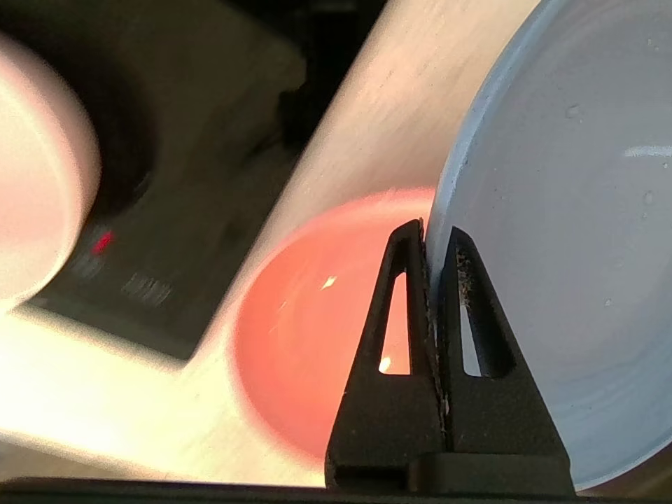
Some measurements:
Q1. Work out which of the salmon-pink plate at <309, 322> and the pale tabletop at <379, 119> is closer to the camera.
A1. It's the pale tabletop.

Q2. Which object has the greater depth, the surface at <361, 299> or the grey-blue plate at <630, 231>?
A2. That's the surface at <361, 299>.

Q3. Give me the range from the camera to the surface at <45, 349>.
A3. 276 mm.

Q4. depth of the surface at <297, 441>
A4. Maybe 266 mm.

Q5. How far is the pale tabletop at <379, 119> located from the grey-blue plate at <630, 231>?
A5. Best guess: 126 mm.

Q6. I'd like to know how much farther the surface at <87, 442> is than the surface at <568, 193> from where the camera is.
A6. That's about 147 mm.

